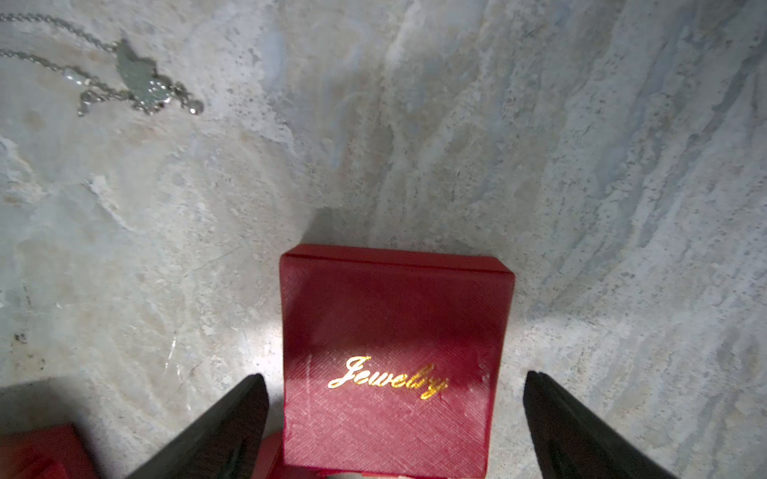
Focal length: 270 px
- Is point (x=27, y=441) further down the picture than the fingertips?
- yes
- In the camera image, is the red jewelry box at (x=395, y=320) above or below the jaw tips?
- above
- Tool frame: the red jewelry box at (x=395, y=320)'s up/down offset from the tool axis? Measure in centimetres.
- up: 2.5 centimeters
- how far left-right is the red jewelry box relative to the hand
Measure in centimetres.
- right: 0.1 centimeters
